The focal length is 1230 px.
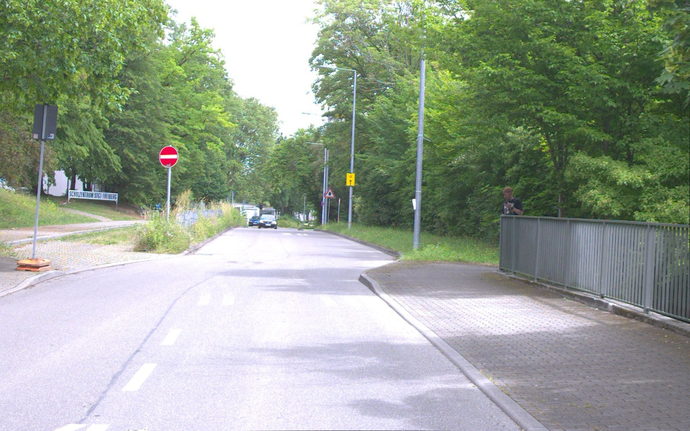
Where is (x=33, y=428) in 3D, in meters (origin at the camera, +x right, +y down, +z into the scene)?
(-2.05, 1.43, 8.15)

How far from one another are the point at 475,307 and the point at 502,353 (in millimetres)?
4943

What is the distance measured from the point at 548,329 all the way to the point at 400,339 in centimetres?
190

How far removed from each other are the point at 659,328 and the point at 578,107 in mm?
6852

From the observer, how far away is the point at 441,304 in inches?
699

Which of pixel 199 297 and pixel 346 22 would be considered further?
pixel 346 22

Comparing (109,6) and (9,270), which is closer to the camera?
(109,6)

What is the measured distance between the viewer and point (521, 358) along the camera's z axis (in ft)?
38.5

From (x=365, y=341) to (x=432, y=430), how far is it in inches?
197

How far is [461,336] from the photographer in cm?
1369

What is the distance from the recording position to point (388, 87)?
65045mm

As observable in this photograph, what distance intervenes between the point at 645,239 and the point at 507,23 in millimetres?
6947

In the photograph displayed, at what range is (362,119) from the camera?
223 ft

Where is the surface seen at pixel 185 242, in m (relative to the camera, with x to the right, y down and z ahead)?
(-4.07, 0.81, 31.98)

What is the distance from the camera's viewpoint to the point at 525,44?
22199 mm

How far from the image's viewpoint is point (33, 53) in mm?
20790

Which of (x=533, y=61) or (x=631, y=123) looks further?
(x=533, y=61)

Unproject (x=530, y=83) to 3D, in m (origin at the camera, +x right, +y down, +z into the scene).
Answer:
(3.09, -2.09, 20.28)

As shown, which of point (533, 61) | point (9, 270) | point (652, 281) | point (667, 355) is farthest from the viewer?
point (533, 61)

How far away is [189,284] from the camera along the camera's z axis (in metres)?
21.0

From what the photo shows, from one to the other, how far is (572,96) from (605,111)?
1355 mm

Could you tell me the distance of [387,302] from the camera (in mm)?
18312

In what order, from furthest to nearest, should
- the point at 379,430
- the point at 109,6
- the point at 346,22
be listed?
the point at 346,22, the point at 109,6, the point at 379,430
